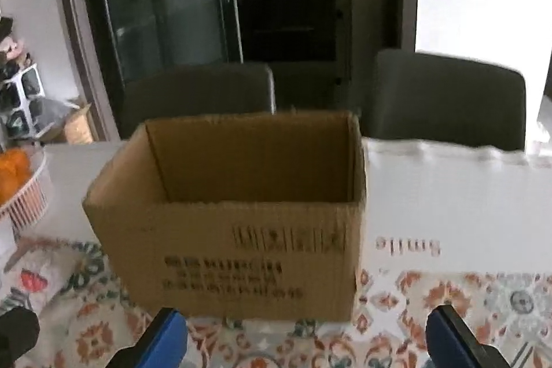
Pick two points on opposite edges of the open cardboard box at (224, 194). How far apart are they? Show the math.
True size: about 21.1 cm
Edges: (222, 317), (226, 114)
Apparent size = sqrt((226 - 222)^2 + (317 - 114)^2) = 203 px
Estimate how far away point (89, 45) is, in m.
1.399
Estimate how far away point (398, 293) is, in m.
0.367
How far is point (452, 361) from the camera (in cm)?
9.0
